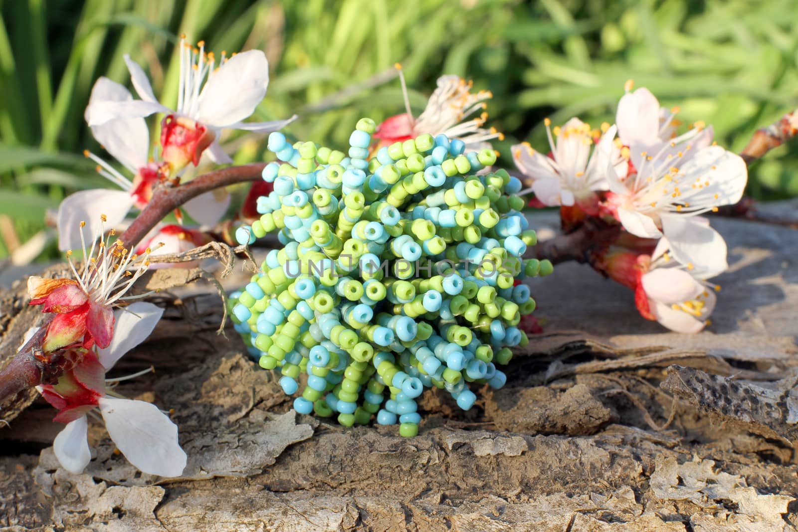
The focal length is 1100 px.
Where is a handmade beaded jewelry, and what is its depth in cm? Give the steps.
Position in the image: (385, 276)
Edges: (263, 367), (514, 178)
Span in the image = sqrt((514 - 263)^2 + (367 - 178)^2) = 314 px
Physical span: about 3.4 cm
Depth = focal length * physical span / span in the image = 1100 * 3.4 / 314 = 11.9 cm
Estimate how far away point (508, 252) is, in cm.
12.1
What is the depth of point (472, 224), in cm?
11.9
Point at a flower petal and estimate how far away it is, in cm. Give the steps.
Position in the image: (119, 130)
Edges: (98, 80), (138, 168)
Span in the image = sqrt((138 - 98)^2 + (168 - 80)^2) = 97 px
Physical span: about 1.2 cm
Depth = focal length * physical span / span in the image = 1100 * 1.2 / 97 = 13.6 cm
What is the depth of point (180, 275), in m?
0.129
